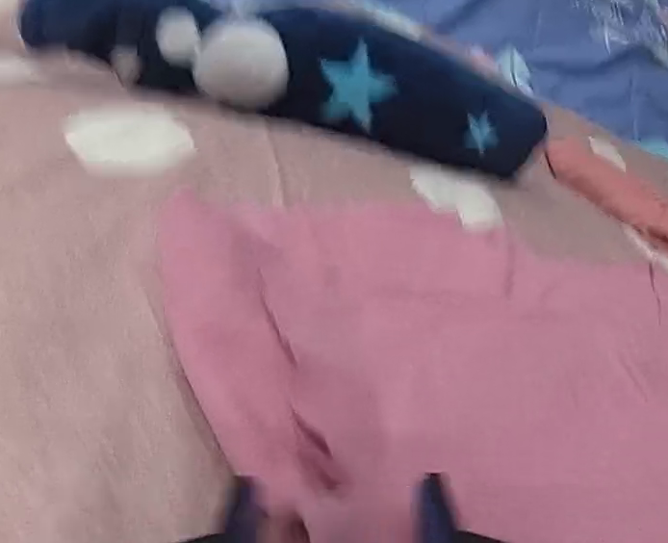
- Not the pixel distance, the real one: how far is the spot at pixel (526,25) from the spot at pixel (559,167)?
[a] 120.2 centimetres [b] 79.6 centimetres [c] 52.6 centimetres
- c
- In the actual world, the spot at pixel (609,540) is how far from the spot at pixel (336,109)?
[a] 18.6 centimetres [b] 31.2 centimetres [c] 11.1 centimetres [d] 52.4 centimetres
- b
- Length of the straight line joining the spot at pixel (616,347) and the spot at pixel (550,17)?
[a] 48.9 centimetres [b] 24.5 centimetres [c] 194.3 centimetres [d] 97.5 centimetres
- d
